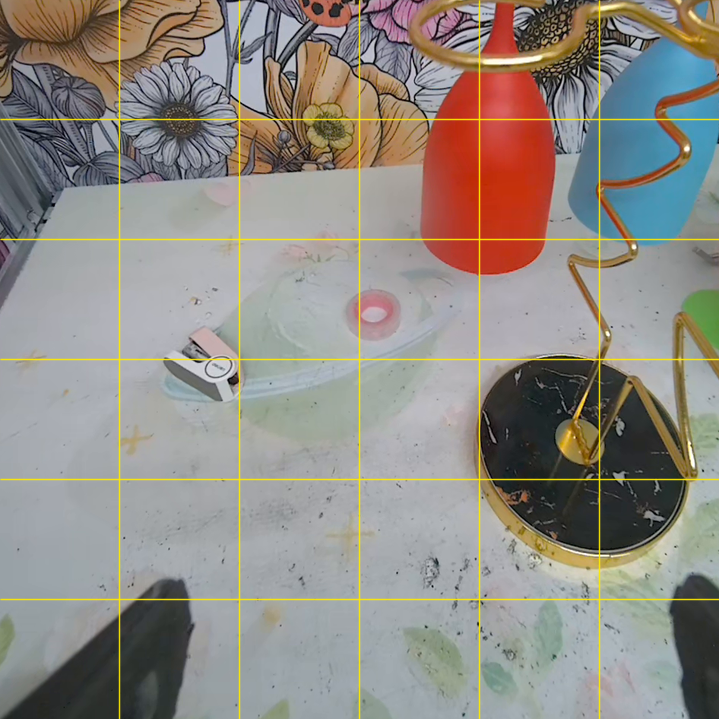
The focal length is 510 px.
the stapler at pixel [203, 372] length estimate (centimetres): 6.3
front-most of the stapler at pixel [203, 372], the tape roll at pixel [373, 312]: stapler
